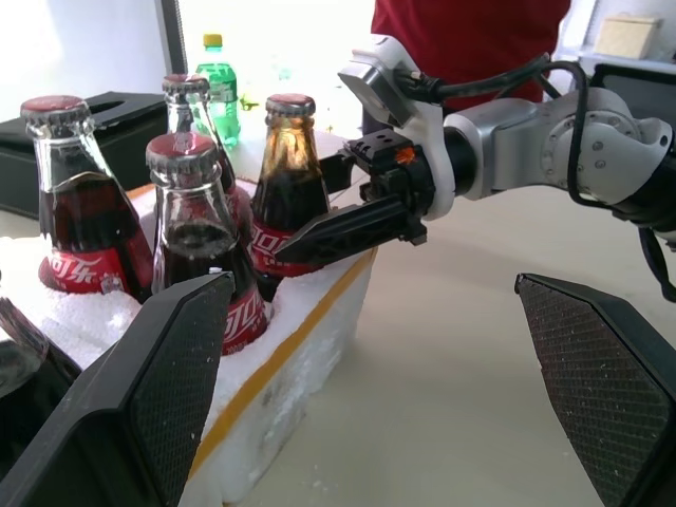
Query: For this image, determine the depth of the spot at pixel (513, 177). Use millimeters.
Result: 267
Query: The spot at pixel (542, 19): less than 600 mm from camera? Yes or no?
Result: no
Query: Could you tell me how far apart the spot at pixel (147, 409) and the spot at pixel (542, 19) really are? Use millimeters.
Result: 1000
